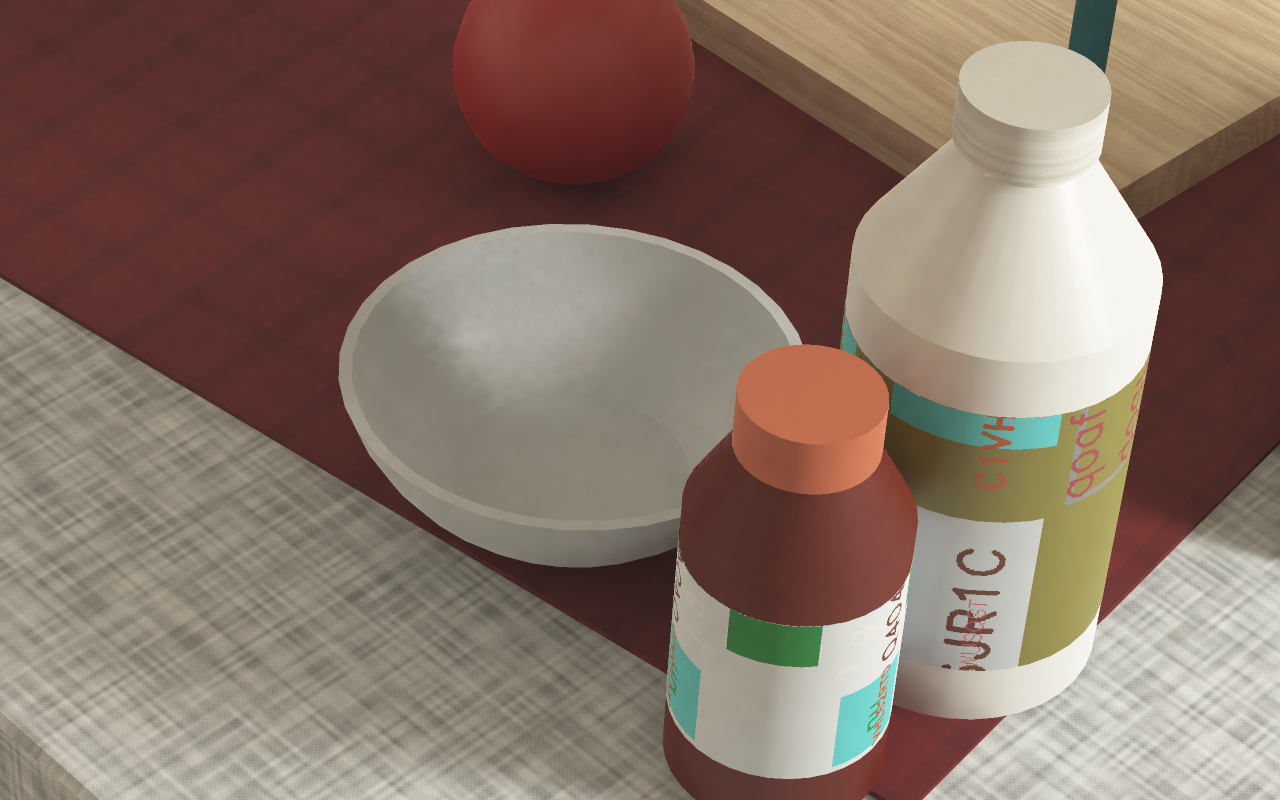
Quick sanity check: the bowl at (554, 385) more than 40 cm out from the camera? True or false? true
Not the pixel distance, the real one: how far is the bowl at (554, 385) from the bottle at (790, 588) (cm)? 15.5 cm
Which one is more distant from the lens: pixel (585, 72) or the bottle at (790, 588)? pixel (585, 72)
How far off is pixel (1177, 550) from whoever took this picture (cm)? 78.4 cm
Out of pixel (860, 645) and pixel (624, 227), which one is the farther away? pixel (624, 227)
